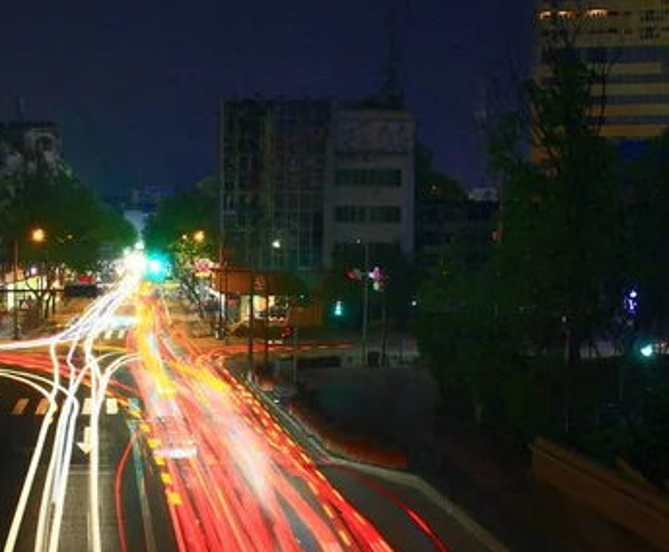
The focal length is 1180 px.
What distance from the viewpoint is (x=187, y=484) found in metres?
24.3

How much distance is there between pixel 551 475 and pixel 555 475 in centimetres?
24

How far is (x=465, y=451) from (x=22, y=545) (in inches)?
556

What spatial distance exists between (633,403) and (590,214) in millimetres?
6291

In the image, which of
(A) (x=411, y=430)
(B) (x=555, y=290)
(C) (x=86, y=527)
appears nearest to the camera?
(C) (x=86, y=527)

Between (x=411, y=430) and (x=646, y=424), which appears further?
(x=411, y=430)

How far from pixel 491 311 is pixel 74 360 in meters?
29.8

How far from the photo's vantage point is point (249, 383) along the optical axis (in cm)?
4563

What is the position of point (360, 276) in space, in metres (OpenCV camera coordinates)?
(1.51, 0.07, 69.29)

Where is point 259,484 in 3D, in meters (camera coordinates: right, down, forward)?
(-1.53, 4.30, 24.13)

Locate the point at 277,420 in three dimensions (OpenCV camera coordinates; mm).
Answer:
(-1711, 4327, 35165)

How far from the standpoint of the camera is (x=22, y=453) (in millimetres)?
28713

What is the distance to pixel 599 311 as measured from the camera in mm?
29527

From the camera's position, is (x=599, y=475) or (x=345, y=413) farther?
(x=345, y=413)

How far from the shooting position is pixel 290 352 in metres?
61.0

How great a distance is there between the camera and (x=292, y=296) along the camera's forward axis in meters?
71.2

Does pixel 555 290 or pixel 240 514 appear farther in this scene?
pixel 555 290

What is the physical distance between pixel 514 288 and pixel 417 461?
4960 mm

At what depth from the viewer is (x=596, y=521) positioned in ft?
68.2

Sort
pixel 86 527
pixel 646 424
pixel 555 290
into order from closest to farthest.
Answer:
pixel 86 527 → pixel 646 424 → pixel 555 290

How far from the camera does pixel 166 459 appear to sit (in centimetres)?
2776

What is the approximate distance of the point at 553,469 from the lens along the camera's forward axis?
24735 millimetres

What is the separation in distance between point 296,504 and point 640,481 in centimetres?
621
